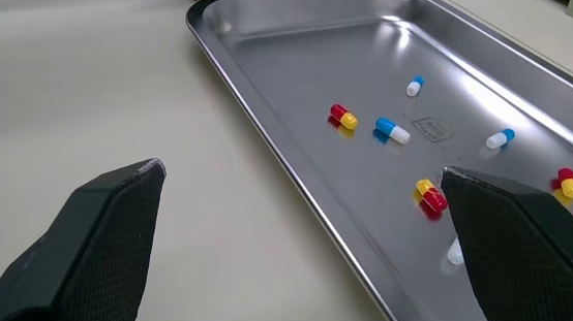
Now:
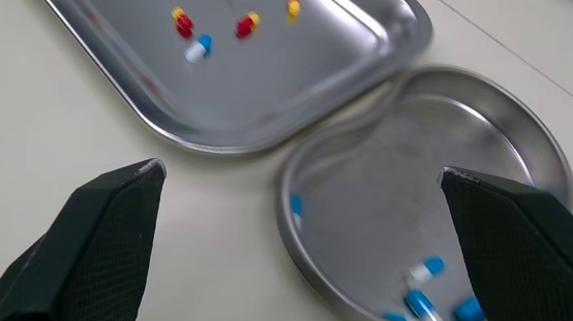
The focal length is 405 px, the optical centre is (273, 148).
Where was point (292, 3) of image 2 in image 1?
[566, 179]
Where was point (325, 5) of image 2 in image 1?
out of view
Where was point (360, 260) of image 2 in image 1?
out of view
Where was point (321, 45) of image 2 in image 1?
out of view
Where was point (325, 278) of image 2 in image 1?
out of view
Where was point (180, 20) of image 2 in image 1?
[429, 195]
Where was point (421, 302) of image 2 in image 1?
out of view
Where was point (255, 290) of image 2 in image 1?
out of view
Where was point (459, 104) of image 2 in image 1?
out of view
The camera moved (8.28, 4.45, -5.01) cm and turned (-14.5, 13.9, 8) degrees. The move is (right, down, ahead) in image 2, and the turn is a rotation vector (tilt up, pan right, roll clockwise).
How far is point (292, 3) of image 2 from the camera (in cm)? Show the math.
In image 1: (566, 179)
Lens distortion: small
Corrected for the turn = (566, 179) rotated by (14.5, -13.9, -8) degrees = (436, 47)
Shift in x = 436 - 292 = 144 px
Pixels from centre = 436 - 273 = 163 px
Depth = (focal length · move right - pixels from centre · move ahead) / shift = (405 · 8.28 - 163 · (-5.01)) / 144 = (3353.4 - (-816.63)) / 144 = 4170.03 / 144 = 29.0 cm
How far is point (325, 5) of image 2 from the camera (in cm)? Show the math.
In image 1: out of view, so can't triangulate
Estimated depth ≈ 30.0 cm
